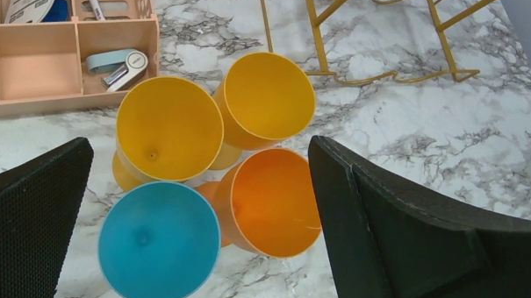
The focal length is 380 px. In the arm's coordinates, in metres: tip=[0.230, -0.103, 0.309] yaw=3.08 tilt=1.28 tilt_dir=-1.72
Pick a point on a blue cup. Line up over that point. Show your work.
Blue cup: at (158, 241)
Going straight down, the gripper lands at: (145, 196)
Gap right in the picture ≈ 0.024 m
Gap up in the picture ≈ -0.030 m
Picture right, in the arm's axes = (cos(yaw), sin(yaw)) = (cos(3.08), sin(3.08)) = (-0.998, 0.062)
Picture up, in the arm's axes = (-sin(yaw), cos(yaw)) = (-0.062, -0.998)
Move = gap right · picture right + gap up · picture up = 0.024 · (-0.998, 0.062) + (-0.030) · (-0.062, -0.998) = (-0.022, 0.031) m
New position = tip + move = (0.230, -0.103) + (-0.022, 0.031) = (0.208, -0.072) m
Length of the move = √((-0.022)² + 0.031²) = 0.038 m
Lined up before the move (within 0.02 m)? 0.038 ≥ 0.02, so no
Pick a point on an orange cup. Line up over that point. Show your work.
Orange cup: at (272, 202)
Going straight down, the gripper lands at: (145, 196)
Gap right in the picture ≈ 0.126 m
Gap up in the picture ≈ 0.006 m
Picture right, in the arm's axes = (cos(yaw), sin(yaw)) = (cos(3.08), sin(3.08)) = (-0.998, 0.062)
Picture up, in the arm's axes = (-sin(yaw), cos(yaw)) = (-0.062, -0.998)
Move = gap right · picture right + gap up · picture up = 0.126 · (-0.998, 0.062) + 0.006 · (-0.062, -0.998) = (-0.126, 0.002) m
New position = tip + move = (0.230, -0.103) + (-0.126, 0.002) = (0.104, -0.101) m
Length of the move = √((-0.126)² + 0.002²) = 0.126 m
Lined up before the move (within 0.02 m)? 0.126 ≥ 0.02, so no
